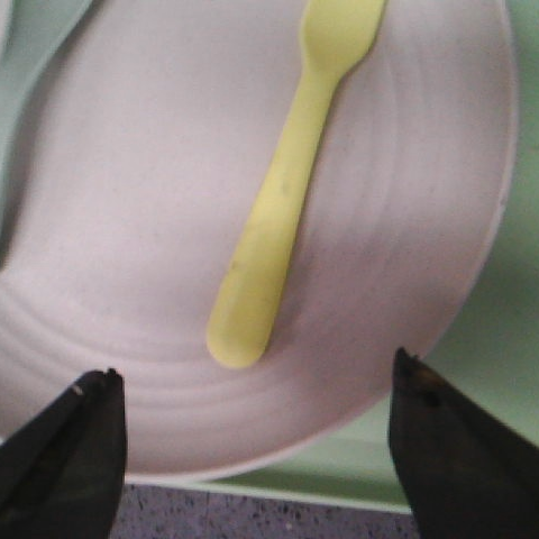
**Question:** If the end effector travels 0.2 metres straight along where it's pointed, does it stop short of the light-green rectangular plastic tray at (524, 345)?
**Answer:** No.

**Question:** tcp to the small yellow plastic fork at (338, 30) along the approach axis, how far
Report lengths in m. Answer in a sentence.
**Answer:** Along the tool axis, the small yellow plastic fork at (338, 30) sits beyond the tool tip by 0.109 metres.

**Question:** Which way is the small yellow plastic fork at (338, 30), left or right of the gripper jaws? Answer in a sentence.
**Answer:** To center on the small yellow plastic fork at (338, 30), the arm must translate right.

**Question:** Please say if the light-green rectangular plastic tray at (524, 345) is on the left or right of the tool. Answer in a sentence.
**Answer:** Aligning the TCP with the light-green rectangular plastic tray at (524, 345) requires a shift to the right.

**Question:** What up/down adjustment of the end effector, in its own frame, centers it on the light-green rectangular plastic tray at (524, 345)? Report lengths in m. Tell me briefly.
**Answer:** It's 0.029 metres down in the gripper's frame.

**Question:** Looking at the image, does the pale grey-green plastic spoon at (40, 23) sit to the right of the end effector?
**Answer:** No.

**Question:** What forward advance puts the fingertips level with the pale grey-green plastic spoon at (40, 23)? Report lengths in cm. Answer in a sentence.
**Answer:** The remaining forward travel before the fingers are even with the pale grey-green plastic spoon at (40, 23) is 11.4 centimetres.

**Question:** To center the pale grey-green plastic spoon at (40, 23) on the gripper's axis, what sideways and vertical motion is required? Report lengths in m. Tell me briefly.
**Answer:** The gripper should go 0.075 metres left and 0.079 metres up.

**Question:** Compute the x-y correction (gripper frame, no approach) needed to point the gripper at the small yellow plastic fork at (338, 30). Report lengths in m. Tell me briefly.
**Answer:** Move 0.029 metres right and 0.076 metres up.

